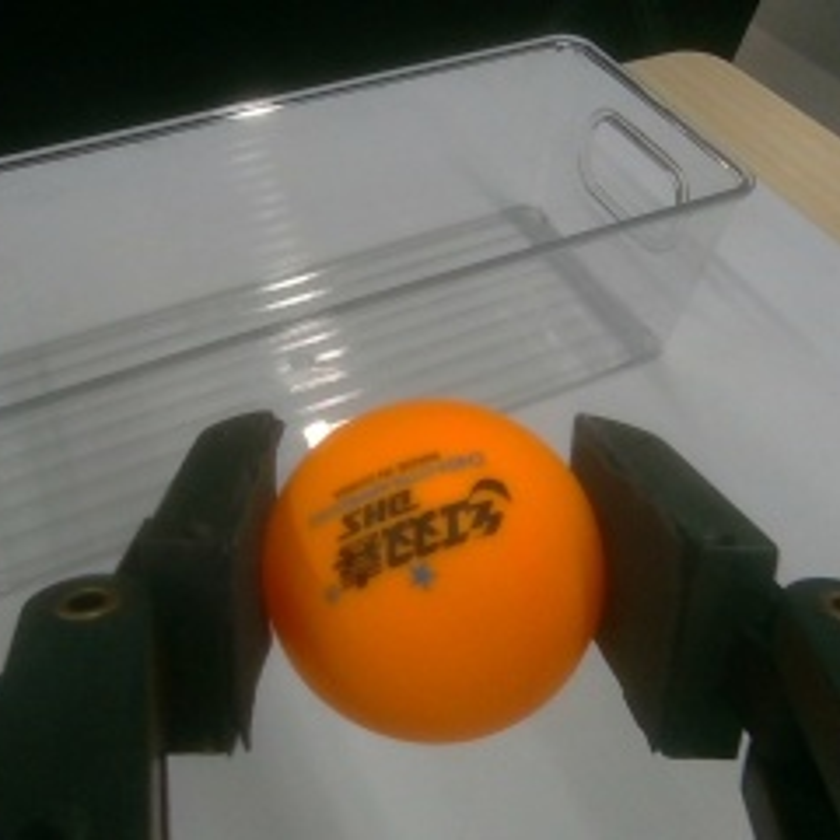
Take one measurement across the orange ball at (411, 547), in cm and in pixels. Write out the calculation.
Real size ~ 3.2 cm
Opposite edges: (315, 451), (555, 691)
Size in pixels = sqrt((555 - 315)**2 + (691 - 451)**2) = 339 px
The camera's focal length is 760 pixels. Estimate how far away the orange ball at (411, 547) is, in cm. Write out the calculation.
Depth = focal length * real size / size in pixels = 760 * 3.2 / 339 = 7.2 cm
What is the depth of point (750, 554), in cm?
6.4
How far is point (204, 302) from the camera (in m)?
0.288
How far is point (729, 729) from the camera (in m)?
0.071
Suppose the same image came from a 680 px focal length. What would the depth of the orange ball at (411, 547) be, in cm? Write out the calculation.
Depth = focal length * real size / size in pixels = 680 * 3.2 / 339 = 6.4 cm
